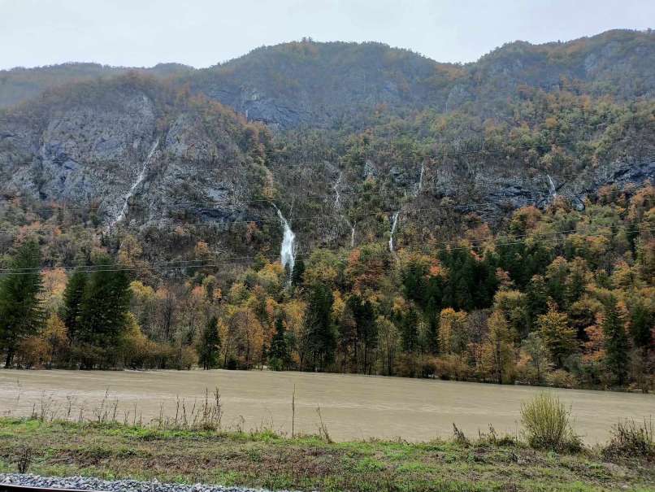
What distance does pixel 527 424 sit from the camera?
1343 centimetres

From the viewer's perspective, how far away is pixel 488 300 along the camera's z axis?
79.6 m

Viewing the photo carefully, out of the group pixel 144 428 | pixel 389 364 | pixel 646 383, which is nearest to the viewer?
pixel 144 428

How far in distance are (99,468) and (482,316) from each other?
64.0 metres

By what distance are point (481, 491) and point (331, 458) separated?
356cm

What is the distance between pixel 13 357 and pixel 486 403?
149 ft

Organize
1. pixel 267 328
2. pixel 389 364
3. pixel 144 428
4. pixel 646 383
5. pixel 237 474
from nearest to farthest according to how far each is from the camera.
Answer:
pixel 237 474, pixel 144 428, pixel 646 383, pixel 389 364, pixel 267 328

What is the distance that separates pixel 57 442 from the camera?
1084 cm

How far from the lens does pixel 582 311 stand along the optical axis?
201 ft

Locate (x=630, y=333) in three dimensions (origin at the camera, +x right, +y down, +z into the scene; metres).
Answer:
(35.46, 10.19, 51.81)

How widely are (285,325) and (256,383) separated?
33620mm

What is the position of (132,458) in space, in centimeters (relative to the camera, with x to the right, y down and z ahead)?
(-434, 472, 985)

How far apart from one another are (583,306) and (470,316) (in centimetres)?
1502

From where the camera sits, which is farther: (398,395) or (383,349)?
(383,349)

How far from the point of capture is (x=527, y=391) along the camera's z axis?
40.6 metres

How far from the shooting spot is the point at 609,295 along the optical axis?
60.4 metres

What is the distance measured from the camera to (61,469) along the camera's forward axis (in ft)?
28.6

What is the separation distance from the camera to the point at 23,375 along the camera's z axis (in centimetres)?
3441

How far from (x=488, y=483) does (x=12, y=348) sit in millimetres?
49441

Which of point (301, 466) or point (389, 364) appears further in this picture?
point (389, 364)

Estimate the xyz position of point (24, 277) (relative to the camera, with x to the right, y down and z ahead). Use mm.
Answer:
(-32168, 3368, 47000)

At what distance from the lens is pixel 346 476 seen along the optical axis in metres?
9.02

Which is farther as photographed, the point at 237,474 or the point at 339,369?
the point at 339,369
